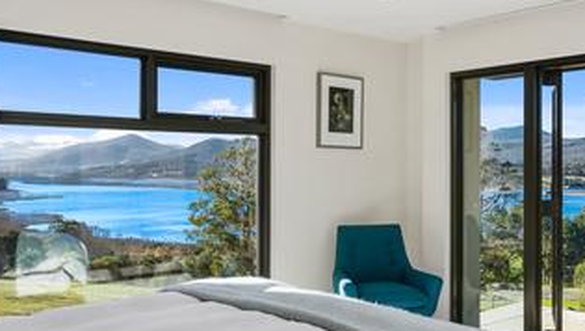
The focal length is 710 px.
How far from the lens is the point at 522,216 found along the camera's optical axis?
4788 millimetres

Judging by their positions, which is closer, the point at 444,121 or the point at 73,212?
the point at 73,212

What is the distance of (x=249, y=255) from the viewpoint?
5004 mm

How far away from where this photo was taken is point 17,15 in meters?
4.09

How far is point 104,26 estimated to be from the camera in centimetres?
436

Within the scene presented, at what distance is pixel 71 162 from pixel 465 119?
2.74 meters

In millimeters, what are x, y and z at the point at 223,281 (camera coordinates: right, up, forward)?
(-305, -531, 3277)

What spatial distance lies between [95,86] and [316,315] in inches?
101

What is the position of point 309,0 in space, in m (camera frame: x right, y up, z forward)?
(0.12, 1.01, 4.51)

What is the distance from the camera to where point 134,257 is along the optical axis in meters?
4.65

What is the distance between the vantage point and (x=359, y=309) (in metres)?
2.53

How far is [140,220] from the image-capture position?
184 inches

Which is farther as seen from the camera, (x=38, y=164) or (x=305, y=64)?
(x=305, y=64)

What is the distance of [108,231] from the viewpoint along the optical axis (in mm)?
4560

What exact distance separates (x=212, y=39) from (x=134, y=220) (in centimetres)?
125

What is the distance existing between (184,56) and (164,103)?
319 mm

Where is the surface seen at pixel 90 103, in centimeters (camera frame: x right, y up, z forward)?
(-117, 36, 445)

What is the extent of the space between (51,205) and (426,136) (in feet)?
8.87

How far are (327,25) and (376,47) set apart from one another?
1.81ft

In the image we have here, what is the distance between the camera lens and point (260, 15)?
4.95 m

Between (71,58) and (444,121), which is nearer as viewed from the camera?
(71,58)
